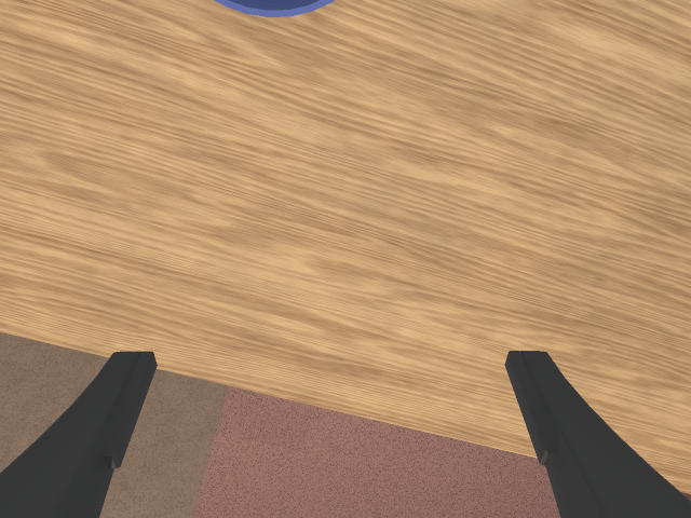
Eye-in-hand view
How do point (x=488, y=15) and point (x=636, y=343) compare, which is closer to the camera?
Going with point (x=488, y=15).

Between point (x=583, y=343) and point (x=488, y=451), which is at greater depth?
Point (x=488, y=451) is the farther one.

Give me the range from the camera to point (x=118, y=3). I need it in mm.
The depth is 281 mm.

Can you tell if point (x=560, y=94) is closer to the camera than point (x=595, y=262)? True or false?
true

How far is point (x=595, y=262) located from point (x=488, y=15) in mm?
roughly 194 mm

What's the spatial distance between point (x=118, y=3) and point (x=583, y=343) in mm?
They're about 405 mm apart.

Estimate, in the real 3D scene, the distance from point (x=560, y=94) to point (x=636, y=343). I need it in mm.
Around 229 mm.

